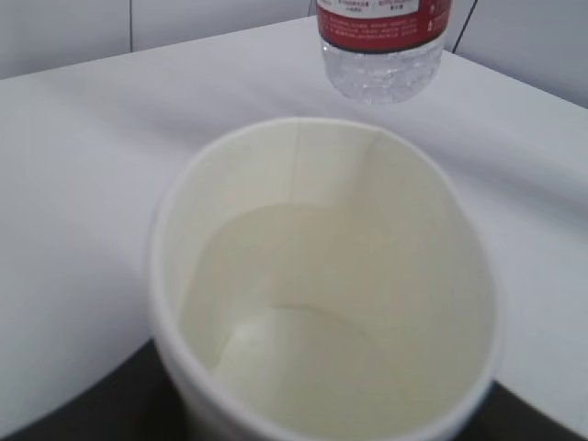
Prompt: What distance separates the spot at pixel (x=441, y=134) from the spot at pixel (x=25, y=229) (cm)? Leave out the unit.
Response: 33.8

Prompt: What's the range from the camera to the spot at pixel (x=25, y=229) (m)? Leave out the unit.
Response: 0.218

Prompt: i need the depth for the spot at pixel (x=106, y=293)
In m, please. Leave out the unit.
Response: 0.198

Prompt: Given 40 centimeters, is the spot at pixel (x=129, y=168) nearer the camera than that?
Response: yep

